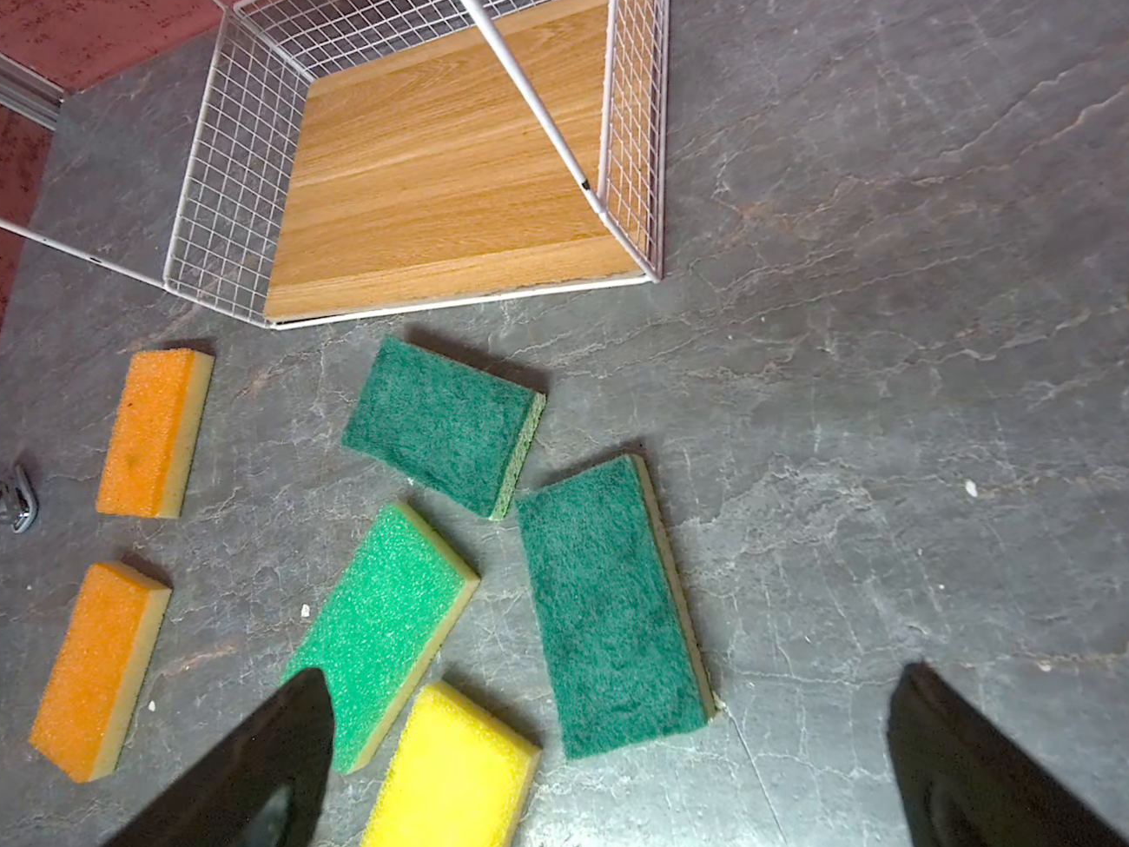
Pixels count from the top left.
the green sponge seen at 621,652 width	71 millimetres
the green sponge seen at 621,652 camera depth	265 millimetres
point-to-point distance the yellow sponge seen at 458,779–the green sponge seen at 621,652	102 millimetres
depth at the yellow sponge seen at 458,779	281 millimetres
